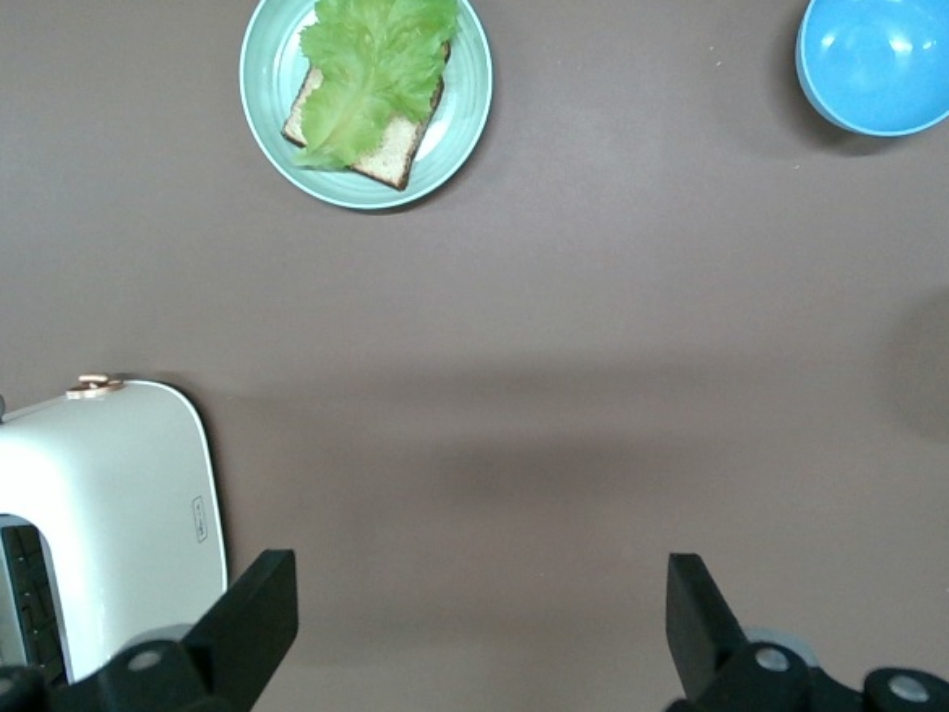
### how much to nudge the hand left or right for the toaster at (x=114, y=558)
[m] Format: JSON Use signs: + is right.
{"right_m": -0.27}

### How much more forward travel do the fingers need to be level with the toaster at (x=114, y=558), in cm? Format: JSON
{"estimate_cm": 25}

